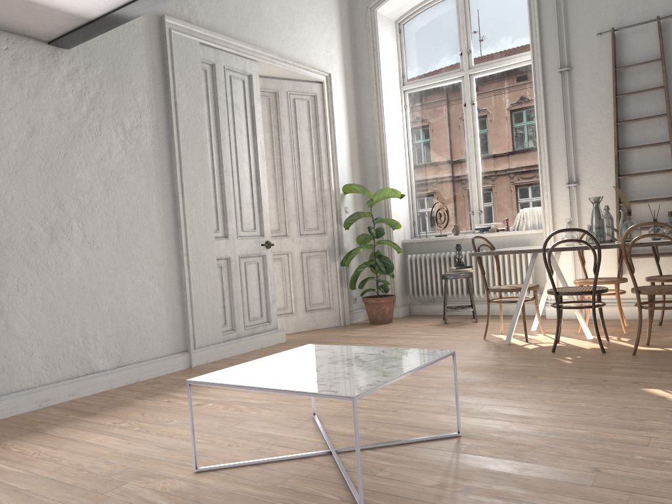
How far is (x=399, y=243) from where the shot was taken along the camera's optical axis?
7.21 meters

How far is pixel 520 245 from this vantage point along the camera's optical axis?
6.49 meters

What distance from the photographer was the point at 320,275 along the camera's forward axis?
261 inches

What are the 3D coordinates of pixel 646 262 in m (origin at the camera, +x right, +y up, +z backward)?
(2.96, -0.05, -5.54)

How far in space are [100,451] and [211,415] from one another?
665mm

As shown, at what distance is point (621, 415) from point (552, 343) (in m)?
1.96

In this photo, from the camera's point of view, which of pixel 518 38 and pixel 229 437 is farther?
pixel 518 38

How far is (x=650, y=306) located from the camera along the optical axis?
3.99 metres

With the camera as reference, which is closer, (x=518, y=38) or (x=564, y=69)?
(x=564, y=69)

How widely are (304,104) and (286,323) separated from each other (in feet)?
8.08

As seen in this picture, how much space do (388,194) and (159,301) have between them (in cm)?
297

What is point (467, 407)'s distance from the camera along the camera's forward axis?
3.10 m

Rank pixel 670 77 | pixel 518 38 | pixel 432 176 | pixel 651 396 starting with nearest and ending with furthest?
pixel 651 396 < pixel 670 77 < pixel 518 38 < pixel 432 176

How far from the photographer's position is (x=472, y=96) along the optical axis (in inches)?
273

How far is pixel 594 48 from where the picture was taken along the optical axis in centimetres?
569

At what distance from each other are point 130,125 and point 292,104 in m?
2.36

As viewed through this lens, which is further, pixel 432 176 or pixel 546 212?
pixel 432 176

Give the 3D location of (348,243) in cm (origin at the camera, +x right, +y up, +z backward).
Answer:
(15, 16, -694)

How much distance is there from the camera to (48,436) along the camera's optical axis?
10.4ft

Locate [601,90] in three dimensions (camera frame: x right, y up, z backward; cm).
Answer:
(259, 163, -568)

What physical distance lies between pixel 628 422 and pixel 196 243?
3560mm

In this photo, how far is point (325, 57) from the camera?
22.1 feet

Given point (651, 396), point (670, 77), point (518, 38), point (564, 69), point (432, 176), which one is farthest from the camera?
point (432, 176)
